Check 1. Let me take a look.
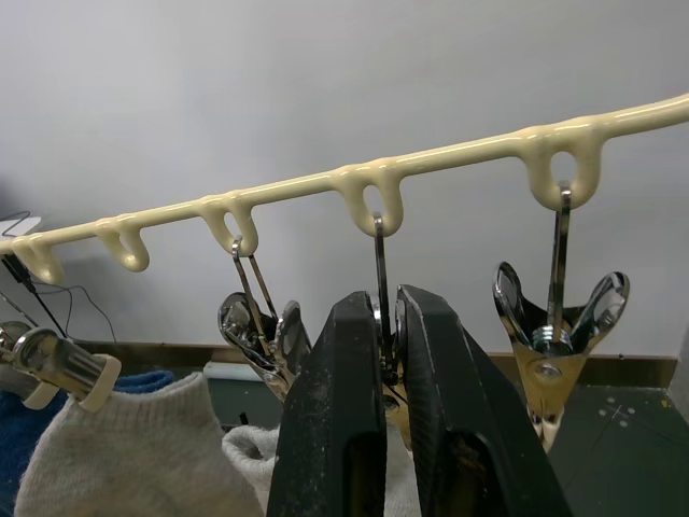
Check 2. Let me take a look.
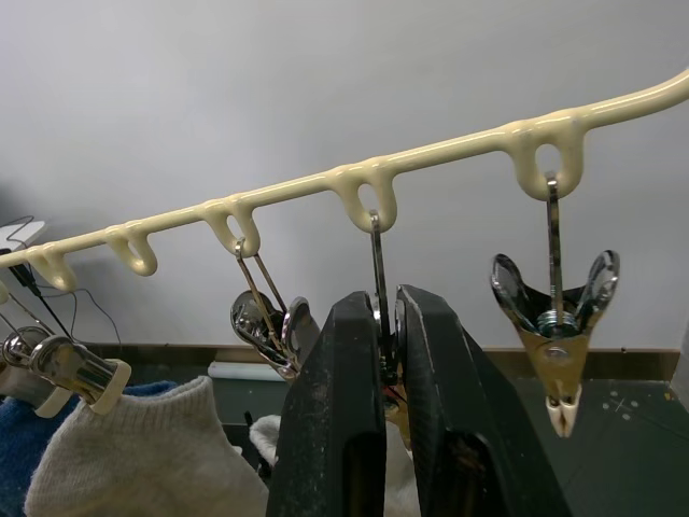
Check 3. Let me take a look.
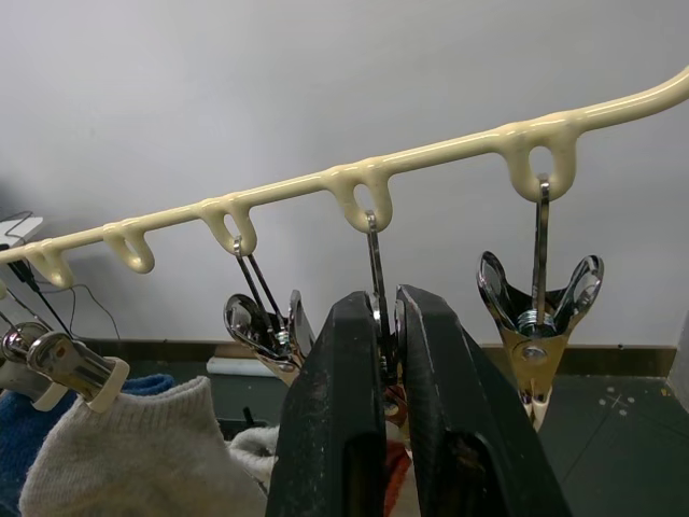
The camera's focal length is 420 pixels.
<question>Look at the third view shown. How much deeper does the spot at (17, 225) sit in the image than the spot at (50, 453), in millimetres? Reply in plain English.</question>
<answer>773 millimeters, approximately.</answer>
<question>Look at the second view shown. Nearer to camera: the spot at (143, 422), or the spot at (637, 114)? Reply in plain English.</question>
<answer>Looks like the spot at (637, 114).</answer>
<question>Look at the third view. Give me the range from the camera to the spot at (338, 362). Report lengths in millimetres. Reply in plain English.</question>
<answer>I'd say 71 millimeters.</answer>
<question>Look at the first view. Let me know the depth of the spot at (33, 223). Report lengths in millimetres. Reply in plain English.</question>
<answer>Its depth is about 856 millimeters.</answer>
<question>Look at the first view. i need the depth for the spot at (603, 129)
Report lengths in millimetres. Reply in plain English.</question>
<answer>Estimated at 97 millimeters.</answer>
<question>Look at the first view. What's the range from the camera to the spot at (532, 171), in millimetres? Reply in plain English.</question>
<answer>Around 108 millimeters.</answer>
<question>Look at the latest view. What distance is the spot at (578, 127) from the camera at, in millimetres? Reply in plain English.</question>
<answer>The camera is 105 millimeters from the spot at (578, 127).</answer>
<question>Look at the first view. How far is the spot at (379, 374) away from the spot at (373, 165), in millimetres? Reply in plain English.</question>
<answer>I get 62 millimeters.</answer>
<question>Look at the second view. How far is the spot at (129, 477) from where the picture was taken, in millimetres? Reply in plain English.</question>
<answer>Looks like 178 millimeters.</answer>
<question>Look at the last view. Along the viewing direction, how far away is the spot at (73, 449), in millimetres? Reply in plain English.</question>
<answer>The spot at (73, 449) sits about 158 millimeters away.</answer>
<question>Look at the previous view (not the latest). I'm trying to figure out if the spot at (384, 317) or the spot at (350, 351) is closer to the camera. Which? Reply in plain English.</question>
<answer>The spot at (350, 351) sits closer.</answer>
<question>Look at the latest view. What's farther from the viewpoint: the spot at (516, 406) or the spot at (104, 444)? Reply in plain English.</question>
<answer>The spot at (104, 444) is farther.</answer>
